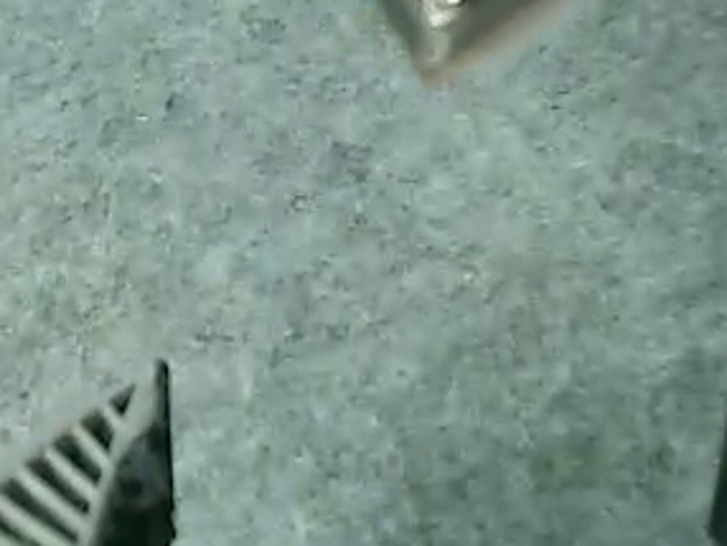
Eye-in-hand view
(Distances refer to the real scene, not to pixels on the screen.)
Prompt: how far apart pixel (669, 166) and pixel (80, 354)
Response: Around 13.0 cm

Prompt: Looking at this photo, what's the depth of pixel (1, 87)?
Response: Around 29.8 cm

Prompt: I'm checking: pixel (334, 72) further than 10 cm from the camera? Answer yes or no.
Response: Yes

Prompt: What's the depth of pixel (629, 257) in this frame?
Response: Around 22.3 cm

